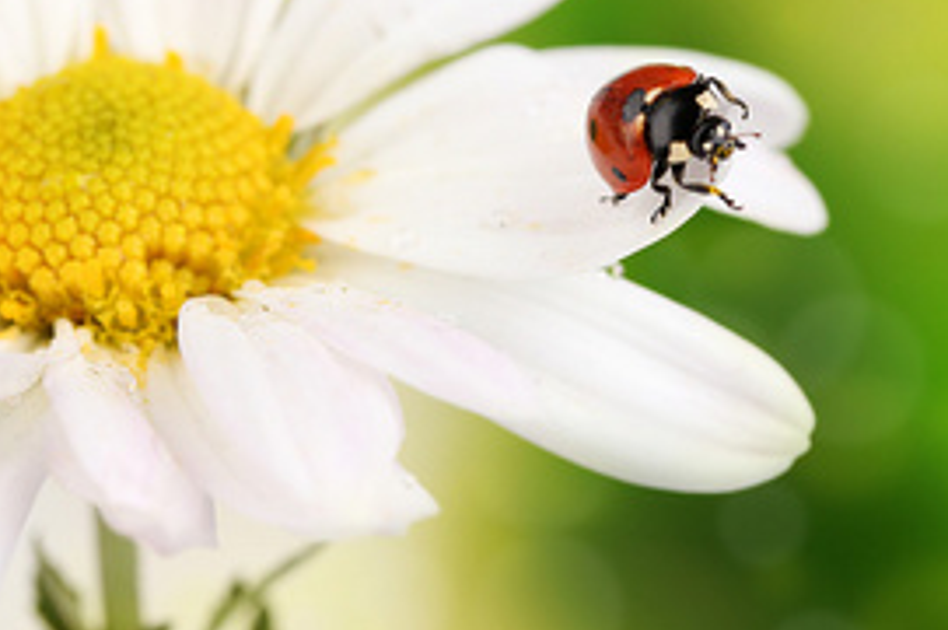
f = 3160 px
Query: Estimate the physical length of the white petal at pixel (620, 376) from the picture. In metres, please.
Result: about 0.020 m
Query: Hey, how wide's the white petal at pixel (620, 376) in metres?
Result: about 0.007 m
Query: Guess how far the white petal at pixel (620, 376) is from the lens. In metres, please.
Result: about 0.123 m
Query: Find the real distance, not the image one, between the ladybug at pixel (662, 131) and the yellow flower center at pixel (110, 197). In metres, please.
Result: about 0.025 m
